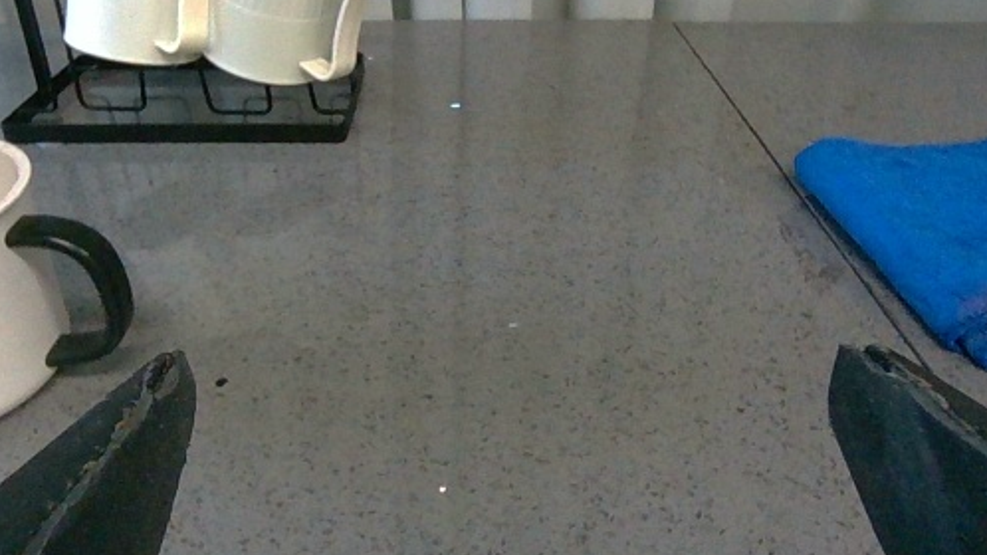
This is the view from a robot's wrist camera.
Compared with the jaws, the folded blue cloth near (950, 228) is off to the right.
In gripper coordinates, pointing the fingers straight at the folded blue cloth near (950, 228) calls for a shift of 24.2 centimeters right and 13.3 centimeters down.
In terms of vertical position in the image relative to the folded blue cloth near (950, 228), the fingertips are further down.
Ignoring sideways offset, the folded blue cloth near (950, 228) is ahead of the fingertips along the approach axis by 23.9 centimeters.
